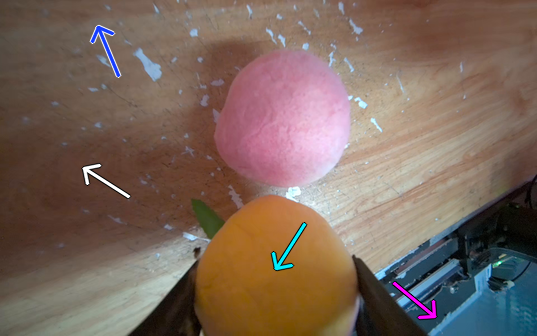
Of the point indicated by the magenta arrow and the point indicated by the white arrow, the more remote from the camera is the point indicated by the magenta arrow.
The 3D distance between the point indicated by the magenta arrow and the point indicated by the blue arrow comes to 443 mm.
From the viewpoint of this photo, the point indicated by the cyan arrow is 69 mm away.
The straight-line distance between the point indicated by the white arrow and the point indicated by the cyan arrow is 134 mm.
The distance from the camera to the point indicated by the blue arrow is 115 mm.
